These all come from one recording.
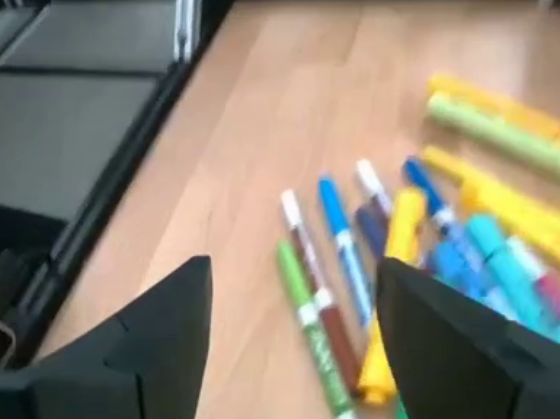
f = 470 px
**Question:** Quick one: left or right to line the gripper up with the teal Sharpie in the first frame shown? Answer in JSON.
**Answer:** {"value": "right"}

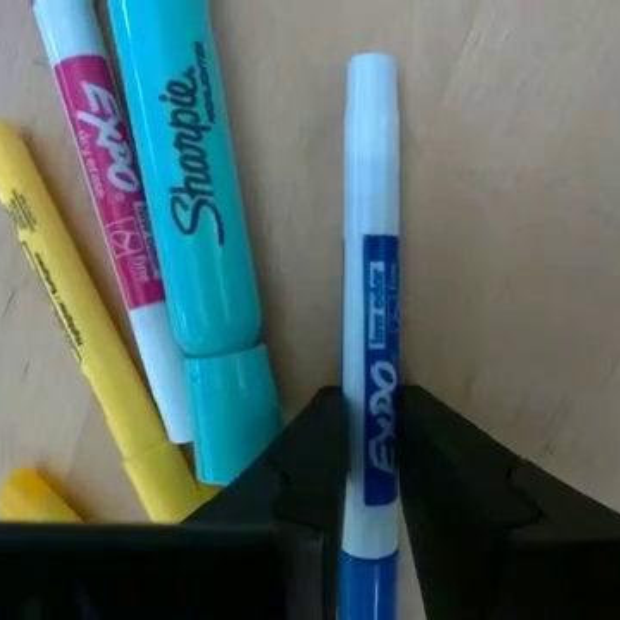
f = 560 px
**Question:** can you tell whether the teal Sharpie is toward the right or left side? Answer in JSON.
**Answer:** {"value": "left"}

